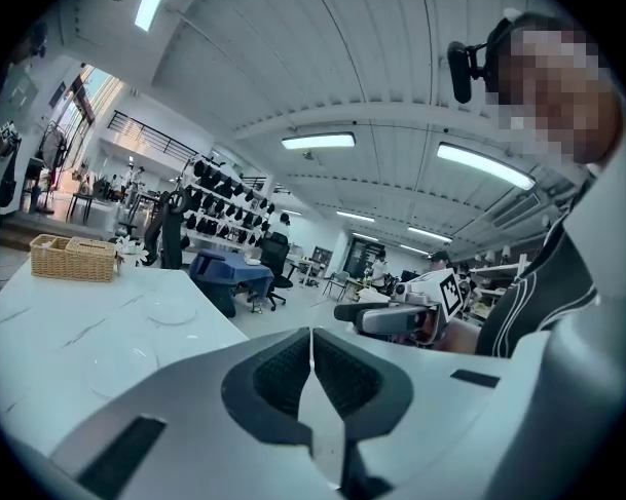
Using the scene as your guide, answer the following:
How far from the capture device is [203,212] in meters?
2.380

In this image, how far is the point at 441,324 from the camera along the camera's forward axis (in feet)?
0.526

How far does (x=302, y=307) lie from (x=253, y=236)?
2.012 meters

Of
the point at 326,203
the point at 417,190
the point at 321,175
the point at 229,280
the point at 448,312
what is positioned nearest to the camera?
the point at 448,312

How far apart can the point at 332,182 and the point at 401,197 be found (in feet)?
5.571

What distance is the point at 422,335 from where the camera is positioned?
0.539 ft

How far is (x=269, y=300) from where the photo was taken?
8.363ft

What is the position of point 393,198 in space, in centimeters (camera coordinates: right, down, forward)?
(199.6, -128.2, 352.4)

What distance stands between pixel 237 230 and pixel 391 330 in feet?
11.504

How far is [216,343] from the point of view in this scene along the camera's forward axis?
33.0 cm

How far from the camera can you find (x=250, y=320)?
1.718 m

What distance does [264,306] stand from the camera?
88.30 inches

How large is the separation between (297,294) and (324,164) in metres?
2.983

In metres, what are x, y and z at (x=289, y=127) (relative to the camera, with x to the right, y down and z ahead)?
(-0.396, -2.113, 2.251)

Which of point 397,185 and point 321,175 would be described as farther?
point 321,175

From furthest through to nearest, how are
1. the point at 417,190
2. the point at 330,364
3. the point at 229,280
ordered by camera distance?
the point at 417,190
the point at 229,280
the point at 330,364

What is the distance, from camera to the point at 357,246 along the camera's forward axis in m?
4.972

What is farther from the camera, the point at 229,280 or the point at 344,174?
the point at 344,174

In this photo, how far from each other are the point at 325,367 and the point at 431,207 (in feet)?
14.049

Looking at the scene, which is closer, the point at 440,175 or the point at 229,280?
the point at 229,280

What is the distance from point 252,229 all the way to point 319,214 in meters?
2.285

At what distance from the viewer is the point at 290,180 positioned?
14.367ft

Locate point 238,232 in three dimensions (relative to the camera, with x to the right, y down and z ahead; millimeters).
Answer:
(-1631, -389, 3207)
